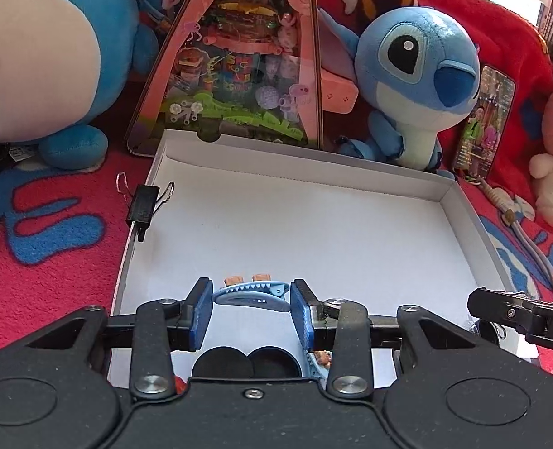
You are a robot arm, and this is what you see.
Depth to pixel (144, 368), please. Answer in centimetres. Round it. 6 centimetres
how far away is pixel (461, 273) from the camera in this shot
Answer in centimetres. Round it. 28 centimetres
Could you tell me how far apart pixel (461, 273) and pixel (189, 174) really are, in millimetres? 263 millimetres
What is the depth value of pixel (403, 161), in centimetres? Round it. 32 centimetres
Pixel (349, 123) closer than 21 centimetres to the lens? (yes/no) no
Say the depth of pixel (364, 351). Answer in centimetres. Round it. 8 centimetres
